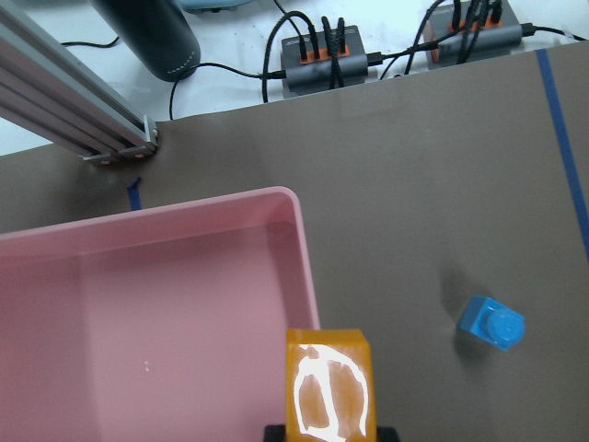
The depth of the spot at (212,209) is 31.6 centimeters.
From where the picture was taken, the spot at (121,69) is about 55.0 centimeters away.
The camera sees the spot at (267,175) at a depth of 40.3 centimeters.
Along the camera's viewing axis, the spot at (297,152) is 40.4 centimeters out.
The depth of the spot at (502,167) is 38.8 centimeters.
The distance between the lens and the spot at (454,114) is 39.8 centimeters.
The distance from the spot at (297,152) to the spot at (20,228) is 28.1 centimeters.
